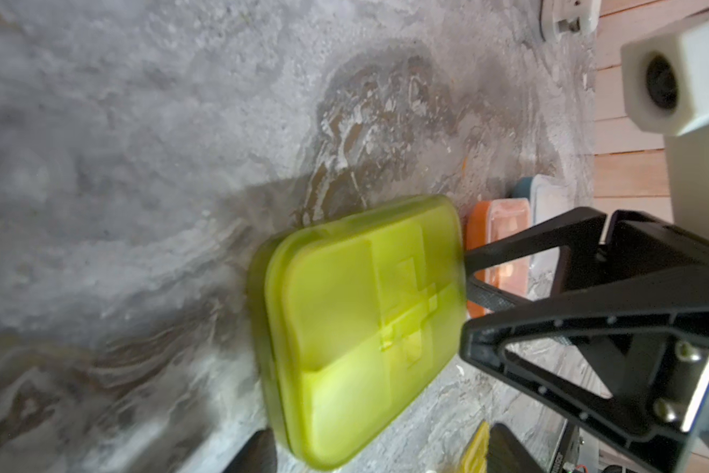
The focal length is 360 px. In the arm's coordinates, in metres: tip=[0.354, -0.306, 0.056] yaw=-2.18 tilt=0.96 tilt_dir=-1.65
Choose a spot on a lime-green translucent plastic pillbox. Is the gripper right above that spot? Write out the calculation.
Lime-green translucent plastic pillbox: pixel (354, 331)
Where the gripper would land: (334, 417)
Error right in the image ~ 0.008 m
Error up in the image ~ 0.022 m
Image right, in the arm's axes = (cos(yaw), sin(yaw)) = (cos(-2.18), sin(-2.18)) = (-0.572, -0.820)
Image up, in the arm's axes = (-sin(yaw), cos(yaw)) = (0.820, -0.572)
Move = error right * image right + error up * image up = 0.008 * (-0.572, -0.820) + 0.022 * (0.820, -0.572) = (0.013, -0.019) m
New position = tip + move = (0.354, -0.306) + (0.013, -0.019) = (0.367, -0.325) m
Length of the move = sqrt(0.013**2 + (-0.019)**2) = 0.023 m
Lined up (within 0.02 m)? 0.023 >= 0.02, so no
